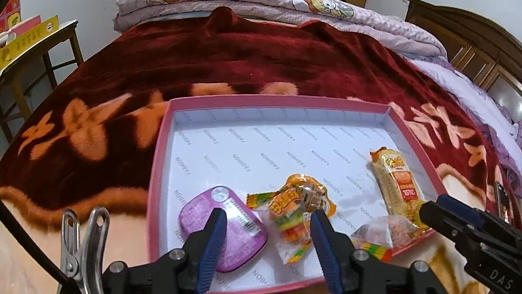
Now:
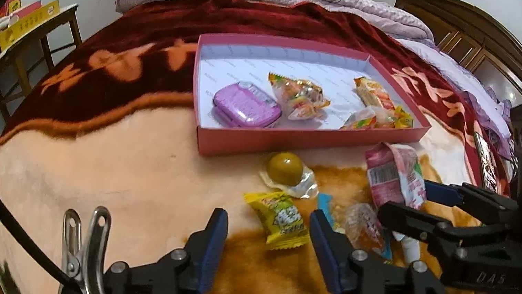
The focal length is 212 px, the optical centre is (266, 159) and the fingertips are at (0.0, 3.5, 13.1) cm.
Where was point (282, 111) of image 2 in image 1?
[268, 239]
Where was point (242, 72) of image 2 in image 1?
[224, 153]
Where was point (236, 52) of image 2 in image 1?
[220, 117]
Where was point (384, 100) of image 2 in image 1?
[405, 186]
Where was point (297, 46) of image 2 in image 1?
[299, 104]
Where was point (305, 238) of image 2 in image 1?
out of view
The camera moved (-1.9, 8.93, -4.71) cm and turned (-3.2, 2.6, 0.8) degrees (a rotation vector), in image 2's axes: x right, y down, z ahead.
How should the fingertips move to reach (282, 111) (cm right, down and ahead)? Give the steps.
Match in image 1: (268, 239)
Lens distortion: small
With the camera's turn undone = (268, 239) rotated by (3.2, -2.6, -0.8) degrees = (259, 226)
Disparity in y = 226 - 111 = 115 px
Pixels from centre = 226 - 159 = 67 px
Depth = (focal length × move down - pixels from centre × move ahead) / disparity = (212 × 8.93 - 67 × (-4.71)) / 115 = (1893.16 - (-315.57)) / 115 = 2208.73 / 115 = 19.2 cm
Right of the camera ≈ 1.5 cm
Down from the camera ≈ -4.5 cm
From the fingertips = (right, down, depth) - fingertips = (1.5, -4.5, 19.2) - (0.0, 3.5, 13.1) = (1.5, -8.0, 6.1) cm
Between the fingers? no
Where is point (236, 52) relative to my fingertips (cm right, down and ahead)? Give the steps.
Match in image 1: (220, 117)
Lens distortion: too large to triangulate
Depth by eye ≈ 25.8 cm
Right of the camera ≈ -4.1 cm
Down from the camera ≈ -14.5 cm
From the fingertips = (right, down, depth) - fingertips = (-4.1, -14.5, 25.8) - (0.0, 3.5, 13.1) = (-4.1, -18.0, 12.7) cm
Between the fingers? no
